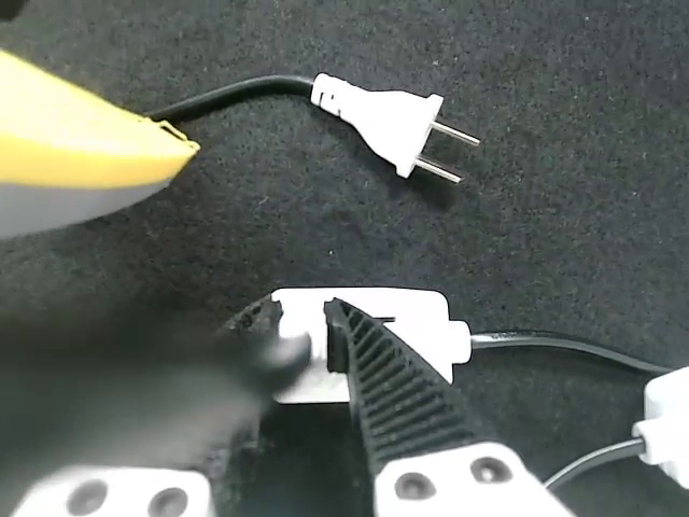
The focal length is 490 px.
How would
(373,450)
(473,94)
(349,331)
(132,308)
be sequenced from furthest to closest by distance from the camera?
(473,94), (132,308), (349,331), (373,450)

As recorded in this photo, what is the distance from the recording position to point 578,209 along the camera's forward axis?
0.160 meters

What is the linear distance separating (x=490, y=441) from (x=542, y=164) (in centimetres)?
10.6

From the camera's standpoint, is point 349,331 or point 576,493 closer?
point 349,331

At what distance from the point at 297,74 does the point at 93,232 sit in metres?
0.078

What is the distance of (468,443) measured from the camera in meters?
0.084

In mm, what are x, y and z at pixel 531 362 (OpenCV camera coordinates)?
(60, 35, 152)

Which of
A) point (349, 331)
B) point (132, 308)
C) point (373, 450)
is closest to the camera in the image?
point (373, 450)

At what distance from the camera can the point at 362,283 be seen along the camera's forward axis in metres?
0.149

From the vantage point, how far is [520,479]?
0.076 metres

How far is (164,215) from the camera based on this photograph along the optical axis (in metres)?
0.145

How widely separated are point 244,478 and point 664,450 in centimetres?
11.4

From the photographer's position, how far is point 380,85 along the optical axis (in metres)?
0.158

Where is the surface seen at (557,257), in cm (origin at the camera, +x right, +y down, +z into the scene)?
(7.0, 0.2, 15.7)

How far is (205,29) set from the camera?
0.505 feet

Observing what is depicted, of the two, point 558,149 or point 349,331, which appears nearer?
point 349,331

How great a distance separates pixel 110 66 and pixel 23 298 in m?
0.073

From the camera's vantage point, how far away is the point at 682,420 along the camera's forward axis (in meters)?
0.131

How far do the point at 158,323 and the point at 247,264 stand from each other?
0.030 meters

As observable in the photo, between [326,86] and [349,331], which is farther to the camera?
[326,86]

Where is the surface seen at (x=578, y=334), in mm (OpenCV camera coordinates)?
(76, 27, 155)

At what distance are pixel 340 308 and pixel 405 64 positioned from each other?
3.36 inches

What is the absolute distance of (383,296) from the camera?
136 millimetres
